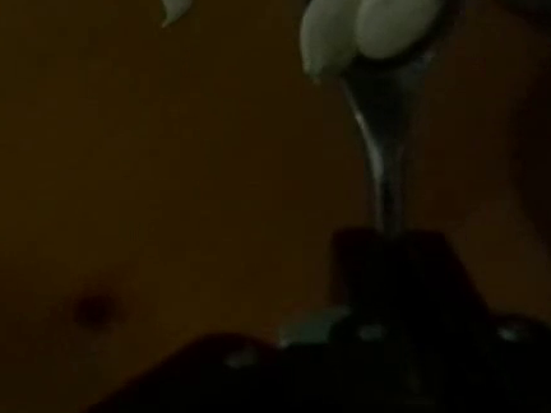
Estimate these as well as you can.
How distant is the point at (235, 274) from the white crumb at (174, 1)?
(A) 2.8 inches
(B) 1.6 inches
A
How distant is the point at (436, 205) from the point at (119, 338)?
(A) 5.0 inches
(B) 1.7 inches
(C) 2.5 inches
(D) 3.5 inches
D
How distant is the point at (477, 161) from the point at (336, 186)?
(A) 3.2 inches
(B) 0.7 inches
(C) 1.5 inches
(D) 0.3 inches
C
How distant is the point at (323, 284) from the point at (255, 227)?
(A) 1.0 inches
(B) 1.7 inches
A
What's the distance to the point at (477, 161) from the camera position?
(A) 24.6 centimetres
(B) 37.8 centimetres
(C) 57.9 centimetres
A
